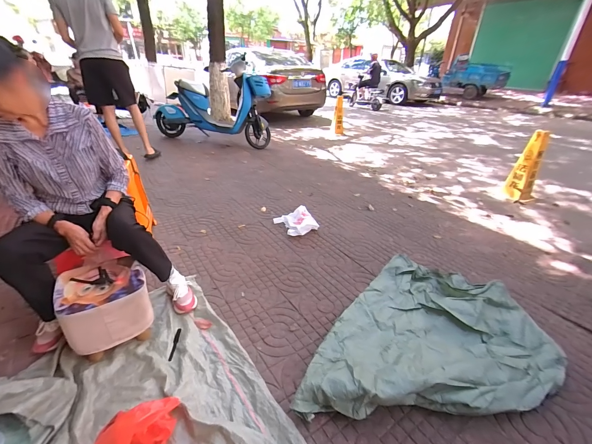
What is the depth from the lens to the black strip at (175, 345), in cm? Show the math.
Edges: (179, 328), (169, 361)
True size across the line of sight ≈ 13.3 cm
Size in the image = √((179 - 169)² + (361 - 328)²) = 34 px
Focal length ≈ 280 px
Depth = focal length × true size / size in the image = 280 × 13.3 / 34 = 109.5 cm
